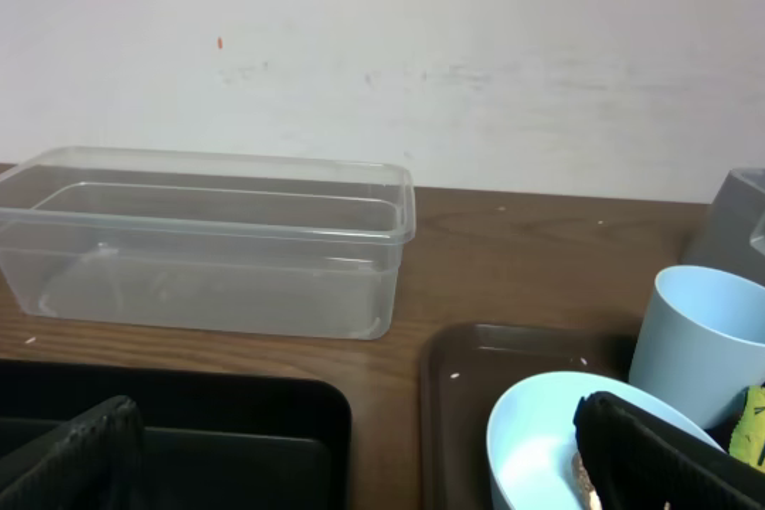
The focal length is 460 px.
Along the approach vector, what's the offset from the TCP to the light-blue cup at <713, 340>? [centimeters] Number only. 13.1
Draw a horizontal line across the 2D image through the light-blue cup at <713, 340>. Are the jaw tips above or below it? below
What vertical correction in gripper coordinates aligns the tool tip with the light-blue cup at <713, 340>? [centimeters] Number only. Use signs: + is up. -7.8
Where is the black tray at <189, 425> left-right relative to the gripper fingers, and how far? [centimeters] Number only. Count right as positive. -10.3
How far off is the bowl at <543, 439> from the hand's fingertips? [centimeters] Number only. 21.9
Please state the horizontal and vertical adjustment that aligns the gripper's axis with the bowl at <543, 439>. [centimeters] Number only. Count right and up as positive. 10.8, -14.4
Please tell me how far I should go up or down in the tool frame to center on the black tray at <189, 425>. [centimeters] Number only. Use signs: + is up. -14.1
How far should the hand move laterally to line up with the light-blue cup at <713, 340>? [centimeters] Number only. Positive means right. 19.1
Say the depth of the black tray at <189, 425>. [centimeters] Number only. 27.6
